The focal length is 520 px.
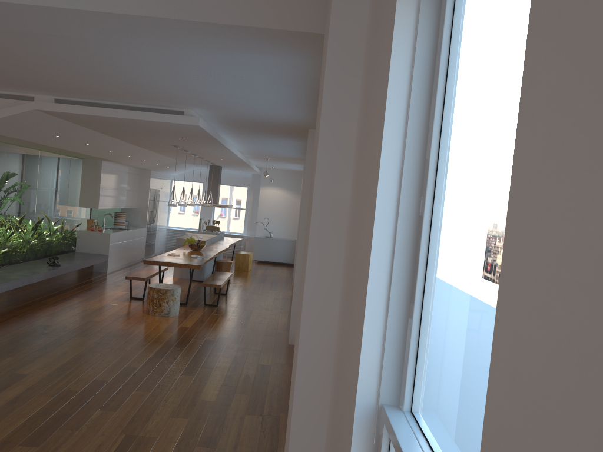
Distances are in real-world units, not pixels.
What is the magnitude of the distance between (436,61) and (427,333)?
1.94 ft

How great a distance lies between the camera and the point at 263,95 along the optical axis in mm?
4657

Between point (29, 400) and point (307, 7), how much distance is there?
12.1 ft

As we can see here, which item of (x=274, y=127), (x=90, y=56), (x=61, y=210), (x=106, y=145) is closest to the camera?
(x=90, y=56)

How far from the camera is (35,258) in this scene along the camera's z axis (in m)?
8.98

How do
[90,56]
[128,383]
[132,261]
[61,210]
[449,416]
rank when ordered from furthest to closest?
[132,261]
[61,210]
[128,383]
[90,56]
[449,416]

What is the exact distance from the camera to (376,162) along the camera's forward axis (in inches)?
48.3

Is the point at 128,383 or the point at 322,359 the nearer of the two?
the point at 322,359

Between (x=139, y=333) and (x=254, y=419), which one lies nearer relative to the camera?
(x=254, y=419)

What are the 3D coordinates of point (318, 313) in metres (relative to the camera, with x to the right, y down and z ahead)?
(0.06, 0.30, 1.80)

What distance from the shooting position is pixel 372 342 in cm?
119

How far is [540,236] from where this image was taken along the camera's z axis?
0.37m

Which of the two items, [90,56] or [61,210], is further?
[61,210]

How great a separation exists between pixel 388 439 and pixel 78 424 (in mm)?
3420

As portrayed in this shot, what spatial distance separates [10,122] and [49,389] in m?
3.23

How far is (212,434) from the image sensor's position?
154 inches

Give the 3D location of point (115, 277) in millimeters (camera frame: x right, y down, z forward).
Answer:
(-3640, 1006, 10198)

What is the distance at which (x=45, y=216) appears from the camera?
922 cm

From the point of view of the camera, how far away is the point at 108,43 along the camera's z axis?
3.44 metres

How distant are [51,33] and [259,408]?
10.6ft

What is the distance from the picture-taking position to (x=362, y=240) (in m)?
1.35

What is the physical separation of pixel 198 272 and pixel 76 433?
7184mm

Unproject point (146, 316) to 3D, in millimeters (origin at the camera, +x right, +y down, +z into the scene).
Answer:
(-2176, 1268, 7325)
